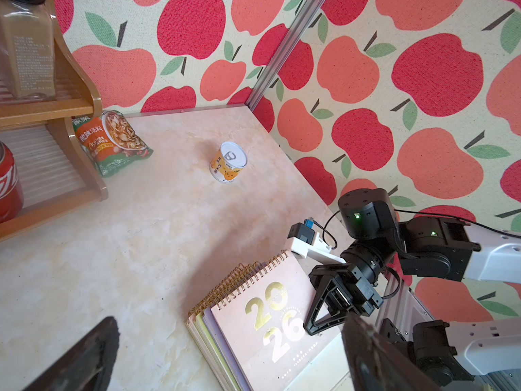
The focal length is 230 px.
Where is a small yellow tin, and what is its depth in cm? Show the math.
Pixel: (229, 166)
Endpoints: (218, 180), (239, 146)
Span in the image = √((239 − 218)² + (180 − 146)²) = 40 px
Physical span ≈ 9.4 cm
Depth = focal length × physical span / span in the image = 230 × 9.4 / 40 = 54.0 cm
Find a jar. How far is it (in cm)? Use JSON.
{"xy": [22, 49], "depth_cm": 21.6}
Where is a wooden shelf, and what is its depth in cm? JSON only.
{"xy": [10, 112], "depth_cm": 23.0}
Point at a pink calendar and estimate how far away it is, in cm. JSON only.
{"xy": [279, 354], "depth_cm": 31.1}
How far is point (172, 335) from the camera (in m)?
0.339
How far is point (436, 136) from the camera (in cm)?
57.8
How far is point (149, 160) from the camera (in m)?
0.490
